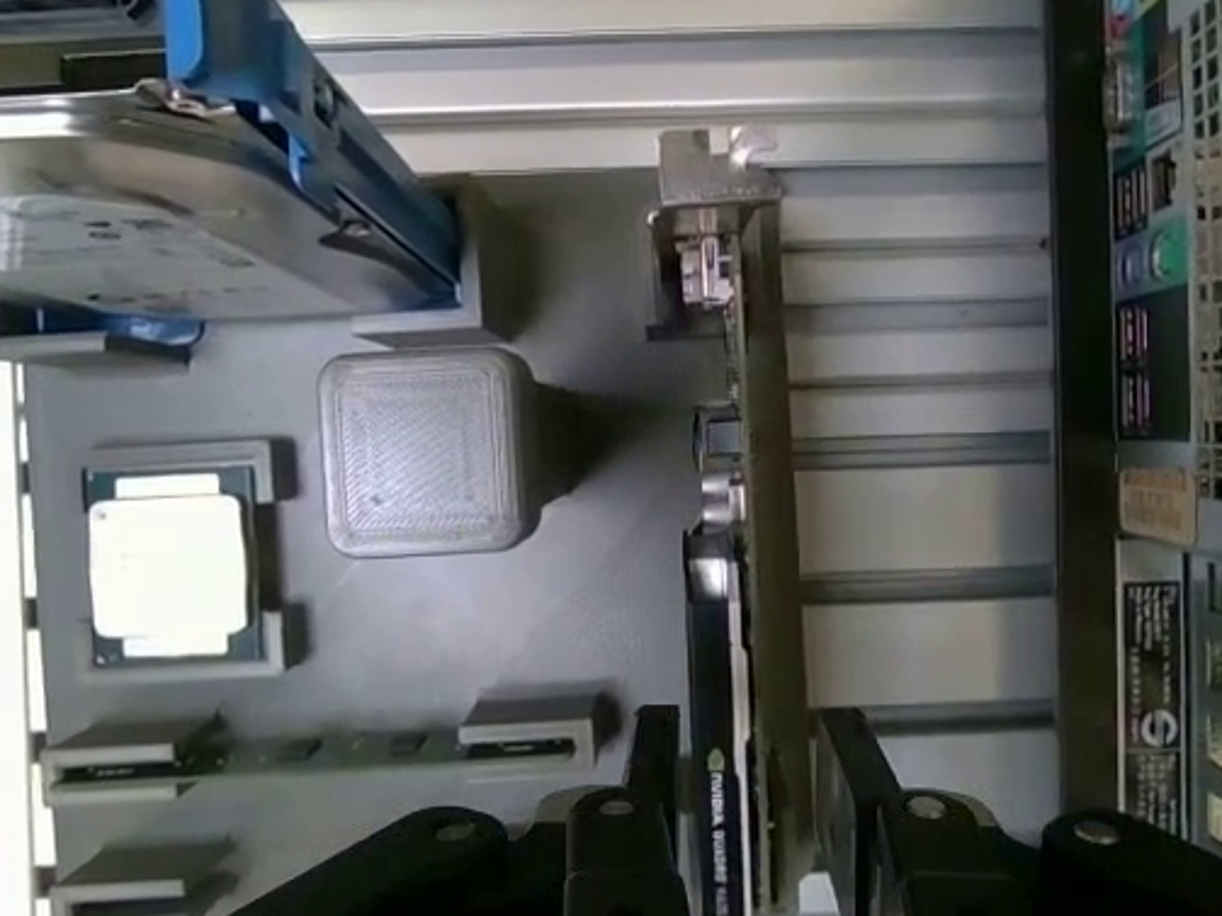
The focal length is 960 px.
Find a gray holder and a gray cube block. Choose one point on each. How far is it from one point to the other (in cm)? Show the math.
Gray holder: at (530, 713), depth ≈ 25.8 cm
Gray cube block: at (426, 450), depth ≈ 13.5 cm
Difference across the image ≈ 7.2 cm
Depth difference = 25.8 - 13.5 = 12.3 cm
Distance = √(difference across the image² + depth difference²) = √(7.2² + 12.3²) = 14.3 cm
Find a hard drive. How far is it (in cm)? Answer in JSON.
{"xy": [125, 215], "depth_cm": 16.1}
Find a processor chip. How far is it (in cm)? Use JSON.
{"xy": [168, 569], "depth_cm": 25.6}
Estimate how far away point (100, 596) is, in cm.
25.6
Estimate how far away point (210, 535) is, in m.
0.26
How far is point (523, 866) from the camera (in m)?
0.11
